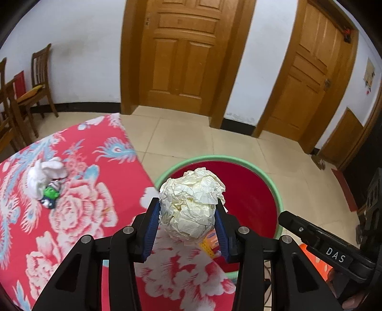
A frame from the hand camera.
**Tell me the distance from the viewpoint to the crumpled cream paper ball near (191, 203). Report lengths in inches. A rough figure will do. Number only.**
4

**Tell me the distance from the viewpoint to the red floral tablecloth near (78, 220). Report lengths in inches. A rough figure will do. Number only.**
6

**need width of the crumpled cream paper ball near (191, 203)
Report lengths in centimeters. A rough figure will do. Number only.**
4

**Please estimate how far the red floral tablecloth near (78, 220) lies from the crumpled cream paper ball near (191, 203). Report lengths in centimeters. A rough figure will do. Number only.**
16

